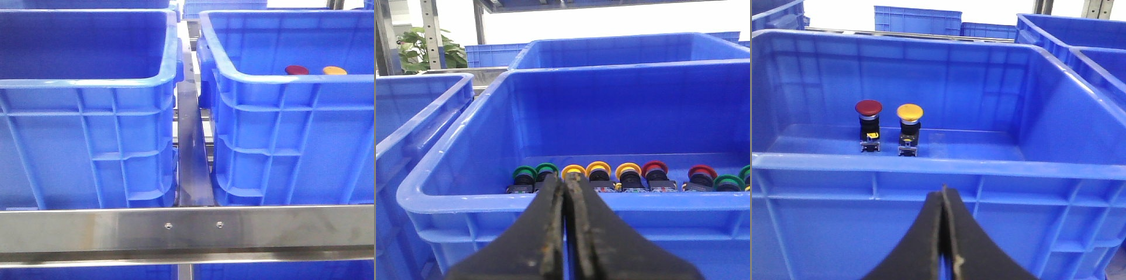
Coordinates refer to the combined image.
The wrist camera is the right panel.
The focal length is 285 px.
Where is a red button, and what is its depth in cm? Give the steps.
Pixel: (868, 108)
Opposite edges: (854, 108), (881, 108)
Size in the image = 881 - 854 = 27 px
Real size ≈ 3.7 cm
Depth = focal length * real size / size in the image = 285 * 3.7 / 27 = 39.1 cm
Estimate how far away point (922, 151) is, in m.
0.44
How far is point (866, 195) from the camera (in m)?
0.18
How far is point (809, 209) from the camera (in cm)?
18.6
